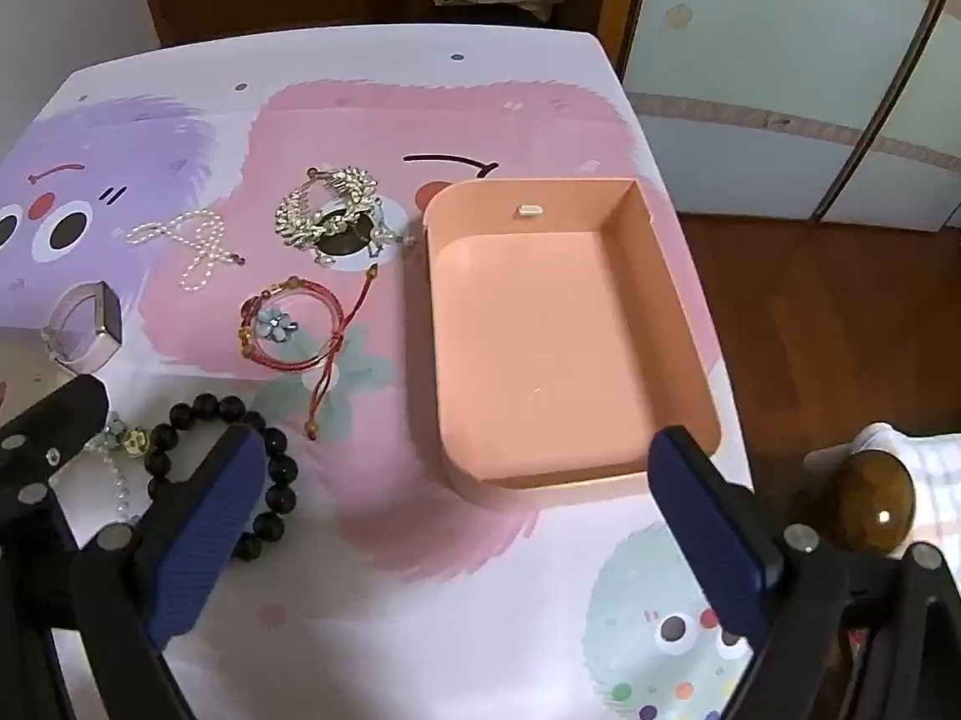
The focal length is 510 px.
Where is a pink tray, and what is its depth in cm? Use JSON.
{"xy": [568, 354], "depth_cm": 28.0}
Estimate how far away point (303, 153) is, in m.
0.38
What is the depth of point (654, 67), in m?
0.89
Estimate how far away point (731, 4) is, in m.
0.76
